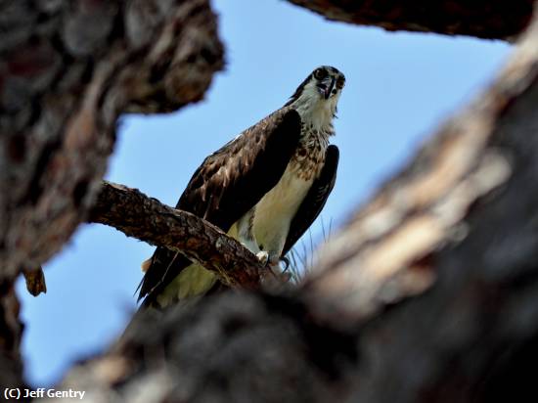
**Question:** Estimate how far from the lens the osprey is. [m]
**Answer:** 2.68

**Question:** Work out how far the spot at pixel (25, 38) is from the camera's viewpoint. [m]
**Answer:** 1.29

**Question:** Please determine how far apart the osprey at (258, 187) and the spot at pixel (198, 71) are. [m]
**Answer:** 1.29

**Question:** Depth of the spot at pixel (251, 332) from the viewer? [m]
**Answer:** 1.24

